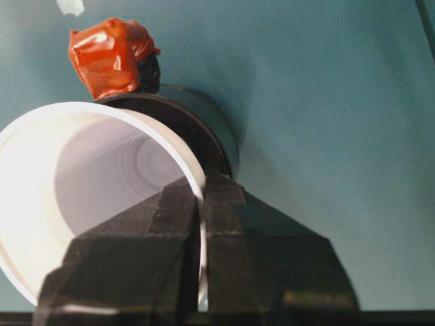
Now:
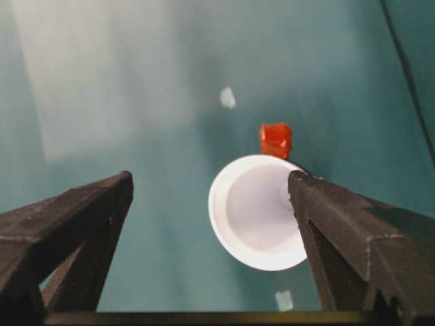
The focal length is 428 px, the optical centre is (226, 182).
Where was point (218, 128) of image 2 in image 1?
[65, 52]
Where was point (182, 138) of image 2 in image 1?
[9, 80]
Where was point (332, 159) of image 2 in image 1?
[271, 84]
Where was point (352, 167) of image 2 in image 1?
[308, 95]
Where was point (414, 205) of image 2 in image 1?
[415, 147]
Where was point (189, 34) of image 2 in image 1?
out of view
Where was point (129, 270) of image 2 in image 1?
out of view
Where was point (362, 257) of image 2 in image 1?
on the gripper
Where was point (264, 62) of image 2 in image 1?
out of view
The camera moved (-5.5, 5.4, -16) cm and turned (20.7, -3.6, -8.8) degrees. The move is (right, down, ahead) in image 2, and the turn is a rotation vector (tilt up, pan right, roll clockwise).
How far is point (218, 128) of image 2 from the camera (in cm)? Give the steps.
Same point in image 1: (65, 52)
Lens distortion: small
Corrected for the turn = (65, 52) rotated by (-20.7, 3.6, 8.8) degrees = (111, 192)
Shift in x = 111 - 218 = -107 px
Pixels from centre = 111 - 226 = -115 px
Depth = (focal length * move right - pixels from centre * move ahead) / shift = (428 * (-5.5) - (-115) * (-16)) / (-107) = (-2354 - 1840) / (-107) = -4194 / (-107) = 39.2 cm
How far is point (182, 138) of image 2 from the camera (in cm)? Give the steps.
Same point in image 1: (9, 80)
Lens distortion: small
Corrected for the turn = (9, 80) rotated by (-20.7, 3.6, 8.8) degrees = (53, 209)
Shift in x = 53 - 182 = -129 px
Pixels from centre = 53 - 226 = -173 px
Depth = (focal length * move right - pixels from centre * move ahead) / shift = (428 * (-5.5) - (-173) * (-16)) / (-129) = (-2354 - 2768) / (-129) = -5122 / (-129) = 39.7 cm
